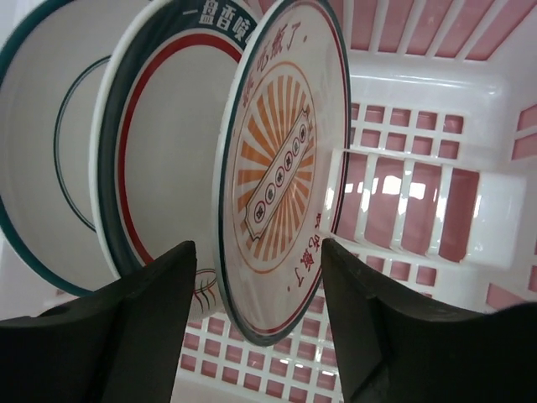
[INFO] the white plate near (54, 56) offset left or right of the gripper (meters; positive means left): +0.092
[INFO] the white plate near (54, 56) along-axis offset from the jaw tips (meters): 0.065
